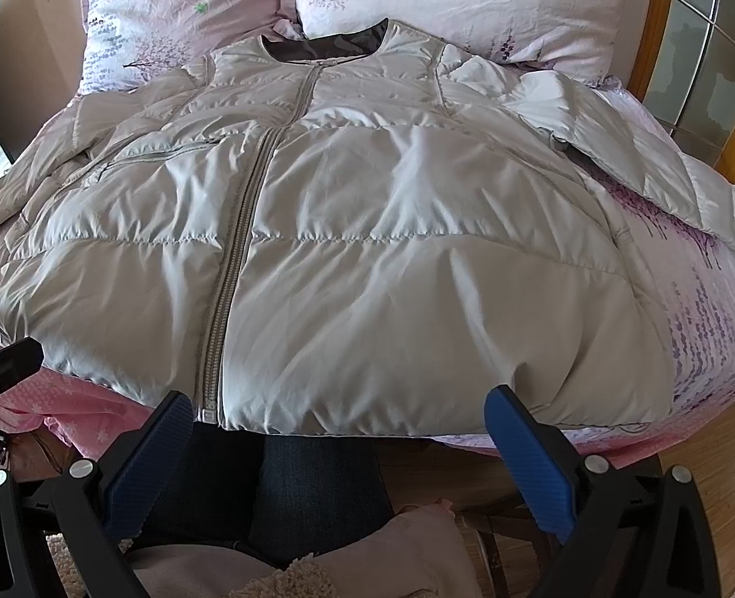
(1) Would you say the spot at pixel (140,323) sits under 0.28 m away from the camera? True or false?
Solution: true
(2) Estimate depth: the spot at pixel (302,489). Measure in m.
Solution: Somewhere near 0.328 m.
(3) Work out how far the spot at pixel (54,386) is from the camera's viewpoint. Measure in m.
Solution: Its depth is about 0.363 m.
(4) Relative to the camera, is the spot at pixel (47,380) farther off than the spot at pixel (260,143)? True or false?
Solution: true
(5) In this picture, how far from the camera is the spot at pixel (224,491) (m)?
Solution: Estimated at 0.353 m.
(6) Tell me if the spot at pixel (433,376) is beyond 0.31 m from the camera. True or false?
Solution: false
